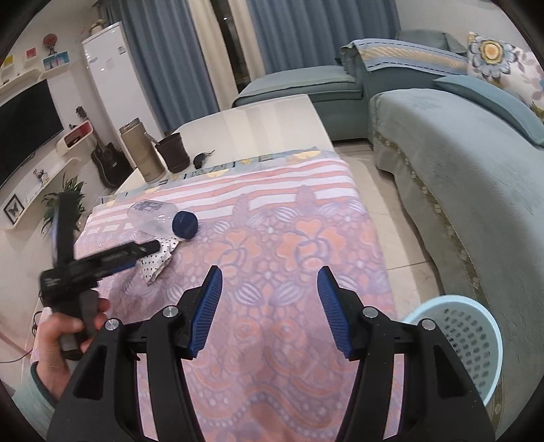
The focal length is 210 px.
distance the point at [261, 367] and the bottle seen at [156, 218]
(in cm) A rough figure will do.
25 centimetres
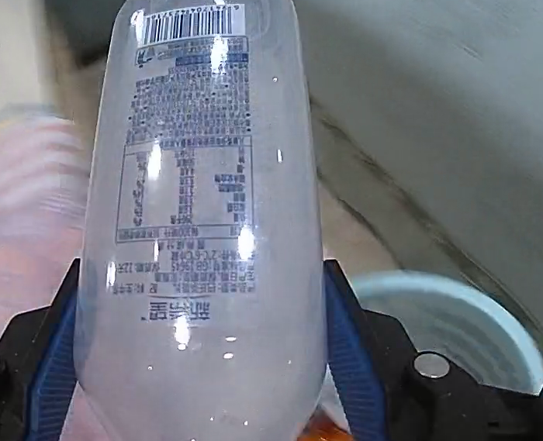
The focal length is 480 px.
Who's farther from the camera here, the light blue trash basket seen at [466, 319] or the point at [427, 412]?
the light blue trash basket seen at [466, 319]
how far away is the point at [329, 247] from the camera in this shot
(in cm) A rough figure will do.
76 centimetres
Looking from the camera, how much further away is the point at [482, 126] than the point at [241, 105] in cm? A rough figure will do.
23 centimetres
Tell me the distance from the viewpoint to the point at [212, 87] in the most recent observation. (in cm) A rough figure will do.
10 centimetres
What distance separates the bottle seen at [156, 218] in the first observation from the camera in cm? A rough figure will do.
29 centimetres
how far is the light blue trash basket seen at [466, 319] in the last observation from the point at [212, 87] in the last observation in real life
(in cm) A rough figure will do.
37 centimetres
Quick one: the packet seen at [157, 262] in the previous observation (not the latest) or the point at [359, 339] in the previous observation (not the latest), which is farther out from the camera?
the packet seen at [157, 262] in the previous observation (not the latest)
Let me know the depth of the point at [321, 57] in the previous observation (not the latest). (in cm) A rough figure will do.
153 centimetres
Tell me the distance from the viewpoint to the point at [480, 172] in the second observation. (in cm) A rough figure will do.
36 centimetres
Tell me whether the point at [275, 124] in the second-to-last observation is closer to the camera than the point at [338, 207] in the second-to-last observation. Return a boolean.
false
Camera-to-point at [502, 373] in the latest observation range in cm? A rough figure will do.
38 centimetres
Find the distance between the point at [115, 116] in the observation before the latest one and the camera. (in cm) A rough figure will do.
145 centimetres
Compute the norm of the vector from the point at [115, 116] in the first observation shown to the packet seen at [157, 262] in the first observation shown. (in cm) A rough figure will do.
214 centimetres
